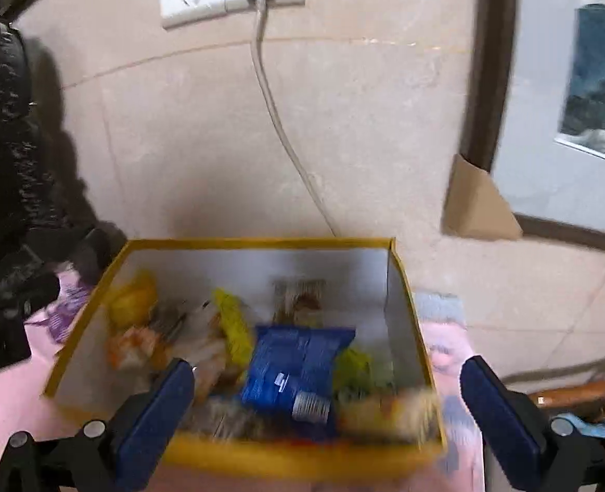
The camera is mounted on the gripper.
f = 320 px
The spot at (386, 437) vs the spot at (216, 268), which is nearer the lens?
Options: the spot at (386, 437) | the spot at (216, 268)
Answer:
the spot at (386, 437)
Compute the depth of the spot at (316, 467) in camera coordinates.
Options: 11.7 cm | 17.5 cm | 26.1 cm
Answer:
17.5 cm
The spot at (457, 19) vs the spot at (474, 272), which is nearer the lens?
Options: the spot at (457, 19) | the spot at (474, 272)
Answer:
the spot at (457, 19)
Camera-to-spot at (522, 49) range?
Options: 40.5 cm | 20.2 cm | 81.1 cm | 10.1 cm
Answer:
20.2 cm
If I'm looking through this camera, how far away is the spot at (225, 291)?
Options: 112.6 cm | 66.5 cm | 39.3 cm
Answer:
39.3 cm
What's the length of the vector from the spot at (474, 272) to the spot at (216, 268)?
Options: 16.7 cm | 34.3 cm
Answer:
34.3 cm
